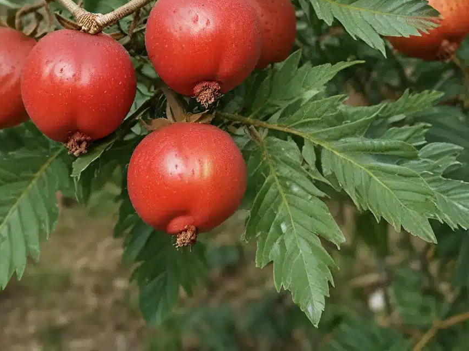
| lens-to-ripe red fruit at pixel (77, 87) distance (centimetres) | 20.2 |
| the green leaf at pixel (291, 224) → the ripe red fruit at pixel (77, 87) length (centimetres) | 6.6 |
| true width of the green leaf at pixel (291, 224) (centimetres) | 2.3 |
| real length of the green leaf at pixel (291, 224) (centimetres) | 5.1 |
